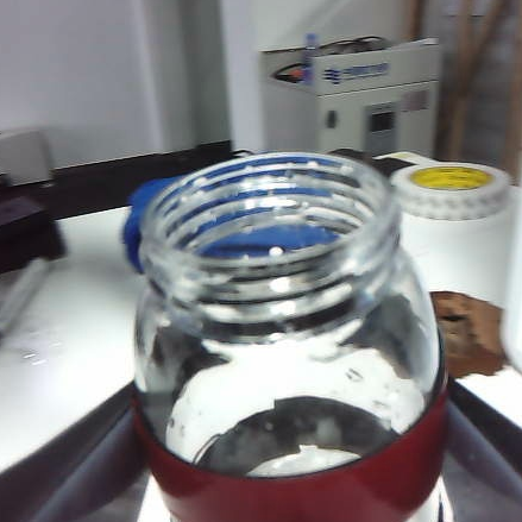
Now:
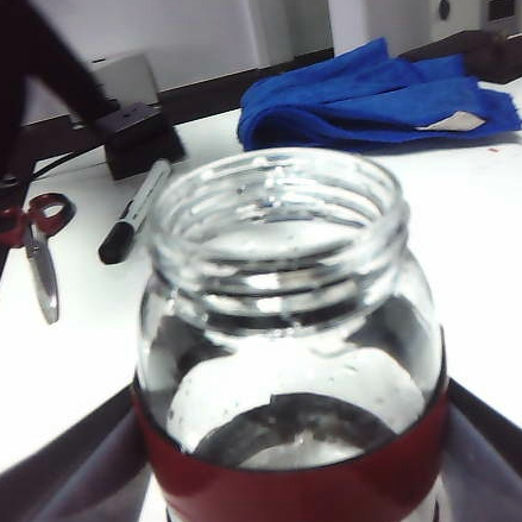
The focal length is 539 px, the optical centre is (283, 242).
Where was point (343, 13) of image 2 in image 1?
[242, 112]
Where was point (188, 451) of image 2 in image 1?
moved
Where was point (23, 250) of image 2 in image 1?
out of view
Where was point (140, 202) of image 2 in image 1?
[11, 303]
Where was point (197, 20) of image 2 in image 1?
[100, 104]
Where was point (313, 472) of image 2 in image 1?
moved
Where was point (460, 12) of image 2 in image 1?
[345, 124]
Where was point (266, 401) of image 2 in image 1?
moved
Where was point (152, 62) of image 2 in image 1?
[49, 140]
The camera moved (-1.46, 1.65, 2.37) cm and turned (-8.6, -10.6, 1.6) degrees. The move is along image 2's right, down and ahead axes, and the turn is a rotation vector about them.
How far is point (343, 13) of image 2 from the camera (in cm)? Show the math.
Same point in image 1: (242, 112)
Lens distortion: small
Corrected for the turn = (242, 112) rotated by (8.6, 10.6, -1.6) degrees = (338, 22)
Shift in y = 22 − 13 = 9 px, too small to triangulate
Depth by eye ≈ 196.2 cm
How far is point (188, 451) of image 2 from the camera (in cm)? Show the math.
Same point in image 1: it moved, so can't triangulate
Depth by eye ≈ 7.6 cm
